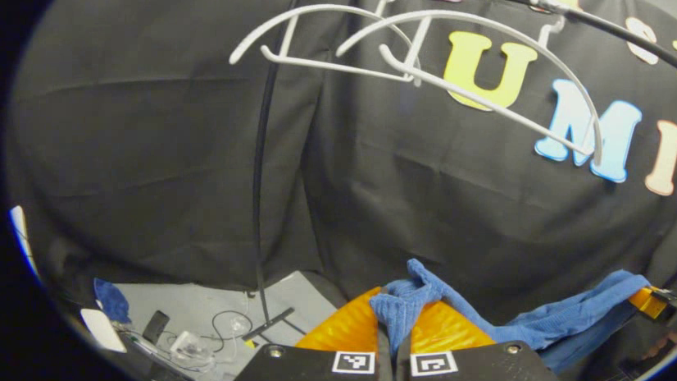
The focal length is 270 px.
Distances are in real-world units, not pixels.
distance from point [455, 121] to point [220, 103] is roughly 86.2 cm
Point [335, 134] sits 108.5 cm from the camera.
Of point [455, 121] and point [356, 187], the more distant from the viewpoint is point [356, 187].
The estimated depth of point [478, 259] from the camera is 83.7 cm.
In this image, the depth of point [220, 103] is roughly 84.5 cm.
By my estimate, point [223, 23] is 68.5 cm from the camera.
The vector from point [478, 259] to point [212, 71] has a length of 122.4 cm.
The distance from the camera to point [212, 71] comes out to 76.2 cm.
